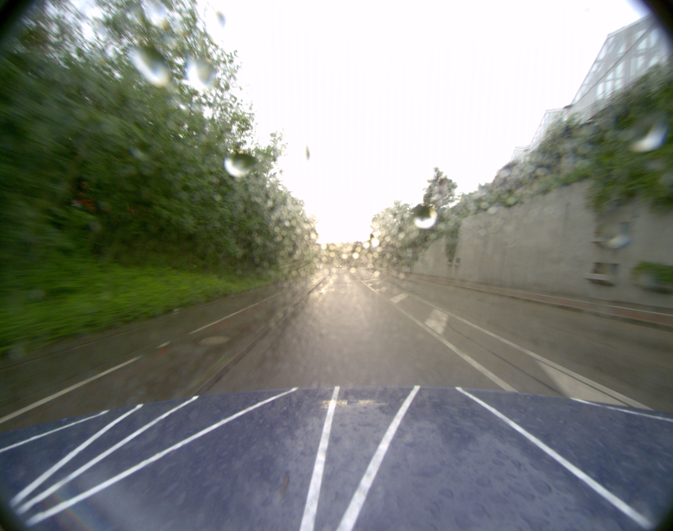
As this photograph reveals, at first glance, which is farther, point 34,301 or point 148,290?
point 148,290

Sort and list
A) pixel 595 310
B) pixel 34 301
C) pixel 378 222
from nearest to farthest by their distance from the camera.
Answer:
pixel 34 301
pixel 595 310
pixel 378 222

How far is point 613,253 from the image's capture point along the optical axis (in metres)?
8.13

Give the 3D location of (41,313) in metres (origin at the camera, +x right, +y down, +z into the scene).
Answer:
(-6.02, 0.92, 4.81)

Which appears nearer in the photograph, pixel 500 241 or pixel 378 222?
pixel 500 241

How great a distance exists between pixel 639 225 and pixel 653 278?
1.79 m

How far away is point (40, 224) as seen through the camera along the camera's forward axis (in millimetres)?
4659

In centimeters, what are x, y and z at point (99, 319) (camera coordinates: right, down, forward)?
(-472, 102, 468)

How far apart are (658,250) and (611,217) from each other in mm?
1729

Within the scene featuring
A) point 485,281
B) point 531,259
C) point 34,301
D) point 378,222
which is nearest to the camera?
point 34,301

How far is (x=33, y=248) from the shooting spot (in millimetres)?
3769

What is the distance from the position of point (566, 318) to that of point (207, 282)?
43.4ft

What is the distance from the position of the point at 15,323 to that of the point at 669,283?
1478 cm

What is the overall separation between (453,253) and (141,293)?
22162 mm

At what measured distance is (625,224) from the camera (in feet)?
26.6

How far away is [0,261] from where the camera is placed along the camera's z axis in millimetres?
3336

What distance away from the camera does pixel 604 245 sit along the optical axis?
8.68 meters

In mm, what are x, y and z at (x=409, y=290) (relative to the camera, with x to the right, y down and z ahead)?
(5539, 1728, 18234)

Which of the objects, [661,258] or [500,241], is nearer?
[661,258]

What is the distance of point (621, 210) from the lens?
26.2 ft

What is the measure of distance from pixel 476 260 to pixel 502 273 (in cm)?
356

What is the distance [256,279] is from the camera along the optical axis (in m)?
16.6

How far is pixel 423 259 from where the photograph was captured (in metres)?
31.6
